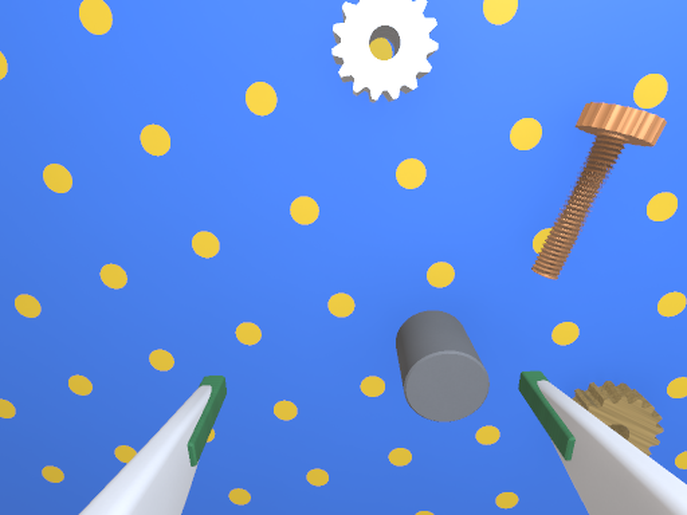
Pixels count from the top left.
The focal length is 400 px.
How much lateral travel brings the tool tip in line with the bolt? A rough figure will do.
Right by 8 cm.
what's the in-plane offset to the gear near x=392, y=28 from the tool tip's line
A rough figure will do.
Right by 0 cm and up by 12 cm.
Lining up with the cylinder — what's the left/right and up/down move for the gripper? A rough figure will do.
Right by 2 cm and up by 1 cm.
Tell the distance of the fingers tips to the gear near x=623, y=412. A rough figure will do.
11 cm.
Is the gripper lined up with the spot at x=346, y=479 to within 5 cm? (yes/no)
No.
